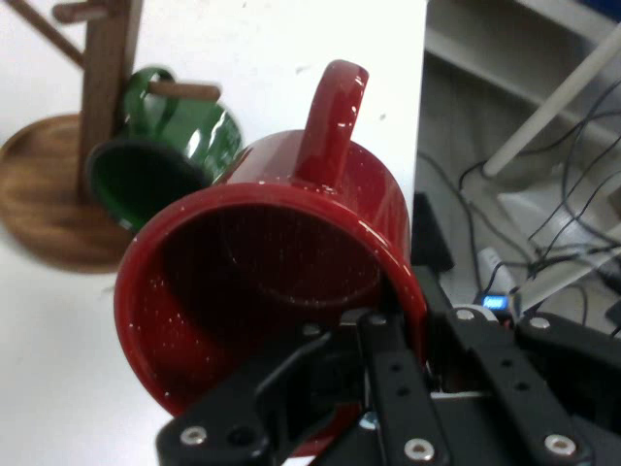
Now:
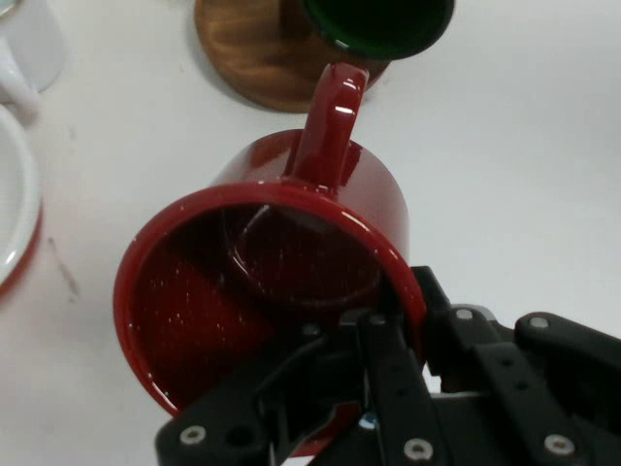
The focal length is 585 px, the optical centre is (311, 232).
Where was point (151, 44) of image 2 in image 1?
out of view
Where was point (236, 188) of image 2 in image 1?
moved
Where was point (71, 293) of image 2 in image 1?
out of view
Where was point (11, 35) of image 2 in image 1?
out of view
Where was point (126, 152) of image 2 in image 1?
out of view
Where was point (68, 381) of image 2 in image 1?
out of view
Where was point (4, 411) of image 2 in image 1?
out of view
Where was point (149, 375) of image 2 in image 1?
moved
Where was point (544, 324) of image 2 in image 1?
on the gripper
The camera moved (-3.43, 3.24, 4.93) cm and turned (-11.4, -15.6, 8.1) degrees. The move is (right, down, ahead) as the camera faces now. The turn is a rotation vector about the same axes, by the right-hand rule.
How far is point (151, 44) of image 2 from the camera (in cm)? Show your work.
Same point in image 1: out of view, so can't triangulate
Depth: about 39.6 cm
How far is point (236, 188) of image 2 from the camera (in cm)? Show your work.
Same point in image 1: it moved, so can't triangulate
Depth: about 15.0 cm
